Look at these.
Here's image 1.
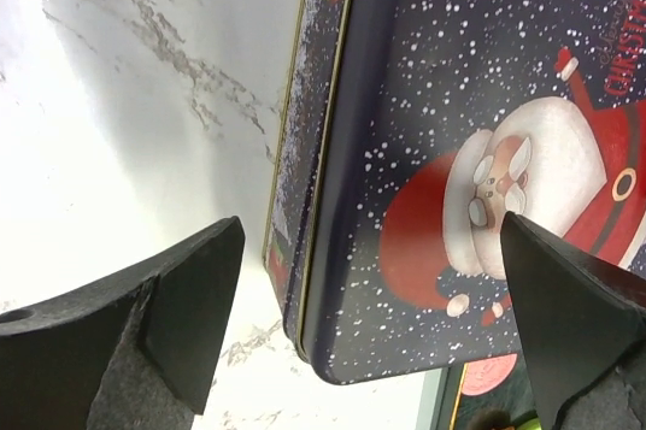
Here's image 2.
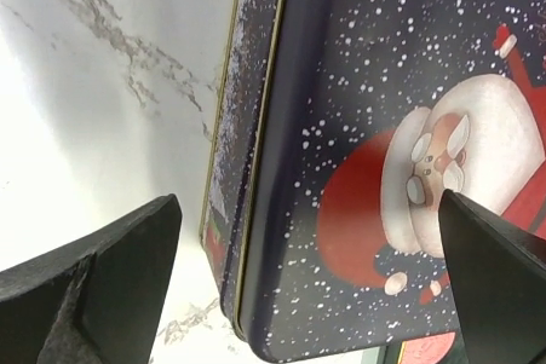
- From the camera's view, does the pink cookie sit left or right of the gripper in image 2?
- right
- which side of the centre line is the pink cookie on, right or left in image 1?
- right
